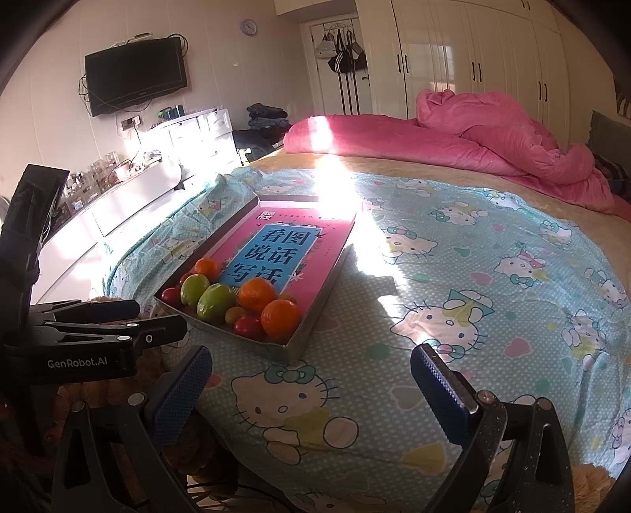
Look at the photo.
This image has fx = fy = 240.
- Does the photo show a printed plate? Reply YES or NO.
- NO
- pink quilt visible? Reply YES or NO.
- YES
- Where in the image do you see a white dresser, and how far from the camera (in cm)?
- [118, 201], 89.0 centimeters
- Give the pixel coordinates of a shallow box tray.
- [323, 292]
